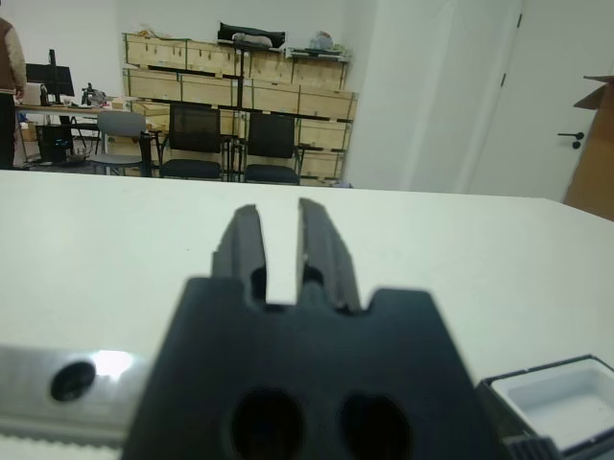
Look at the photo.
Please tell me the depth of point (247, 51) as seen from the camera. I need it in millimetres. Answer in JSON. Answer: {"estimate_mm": 3027}
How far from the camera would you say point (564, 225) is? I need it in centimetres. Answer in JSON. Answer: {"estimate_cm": 58.7}
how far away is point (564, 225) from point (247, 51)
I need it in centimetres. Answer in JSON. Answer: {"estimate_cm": 328.3}
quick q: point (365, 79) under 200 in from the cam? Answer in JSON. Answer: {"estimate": true}
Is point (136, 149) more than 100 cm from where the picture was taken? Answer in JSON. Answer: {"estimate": true}
